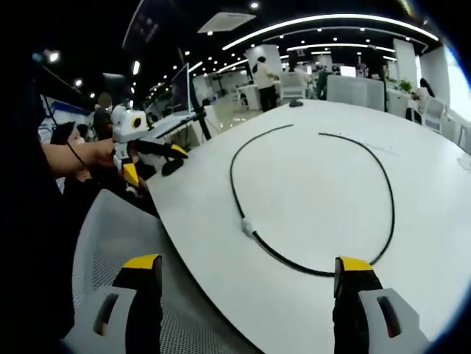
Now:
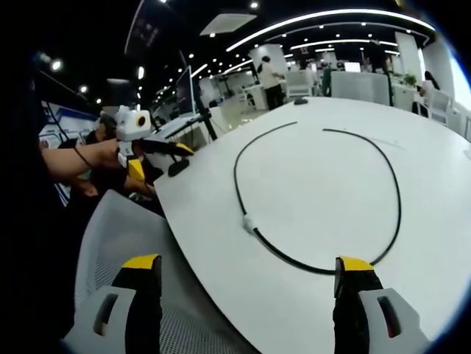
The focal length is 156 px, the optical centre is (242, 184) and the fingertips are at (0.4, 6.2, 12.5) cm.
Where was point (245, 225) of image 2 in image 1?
[244, 228]
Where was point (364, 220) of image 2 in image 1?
[359, 223]
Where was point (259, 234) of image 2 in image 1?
[258, 237]
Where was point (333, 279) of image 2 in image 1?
[333, 280]
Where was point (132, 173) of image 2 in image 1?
[127, 178]
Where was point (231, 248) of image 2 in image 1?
[229, 251]
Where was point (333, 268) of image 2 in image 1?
[332, 269]
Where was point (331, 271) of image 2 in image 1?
[330, 273]
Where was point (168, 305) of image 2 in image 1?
[167, 306]
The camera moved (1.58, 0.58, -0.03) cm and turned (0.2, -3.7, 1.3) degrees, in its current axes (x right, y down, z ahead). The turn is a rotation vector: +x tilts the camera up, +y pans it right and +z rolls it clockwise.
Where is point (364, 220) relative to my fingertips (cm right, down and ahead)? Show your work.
Same point in image 1: (359, 223)
Lens distortion: noticeable, but triangulation still works here
Corrected for the turn = (359, 223) rotated by (-0.2, 3.7, -1.3) degrees = (377, 223)
Parallax in x = 377 - 364 = 13 px
Pixels from centre = 377 - 242 = 135 px
Depth = (focal length · move right - pixels from centre · move ahead) / parallax = (156 · 1.58 - 135 · (-0.03)) / 13 = (246.48 - (-4.05)) / 13 = 250.53 / 13 = 19.3 cm
Right of the camera ≈ 20.0 cm
Down from the camera ≈ 5.9 cm
From the fingertips = (right, down, depth) - fingertips = (20.0, 5.9, 19.3) - (0.4, 6.2, 12.5) = (19.6, -0.3, 6.8) cm
Would the fingertips close on that exact spot? no
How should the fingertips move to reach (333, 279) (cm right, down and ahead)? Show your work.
Same point in image 1: (333, 280)
Lens distortion: too large to triangulate
Depth ≈ 14.8 cm
Right of the camera ≈ 11.8 cm
Down from the camera ≈ 12.4 cm
From the fingertips = (right, down, depth) - fingertips = (11.8, 12.4, 14.8) - (0.4, 6.2, 12.5) = (11.4, 6.2, 2.3) cm
Would the fingertips close on that exact spot? no
